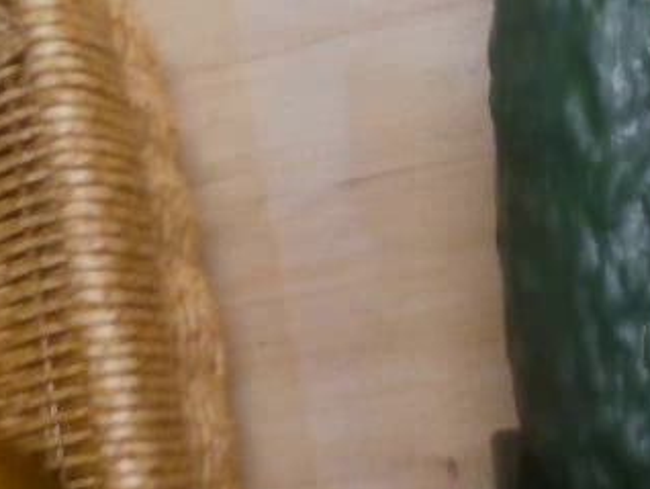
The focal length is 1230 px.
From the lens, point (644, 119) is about 149 mm away.
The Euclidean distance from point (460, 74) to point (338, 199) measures 37 mm.
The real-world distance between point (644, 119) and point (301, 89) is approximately 130 mm.
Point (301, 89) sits 270 mm from the camera.
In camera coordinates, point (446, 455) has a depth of 251 mm.
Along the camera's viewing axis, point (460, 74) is 255 mm out.
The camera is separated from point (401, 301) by 257 mm.
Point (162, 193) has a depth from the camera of 251 mm.
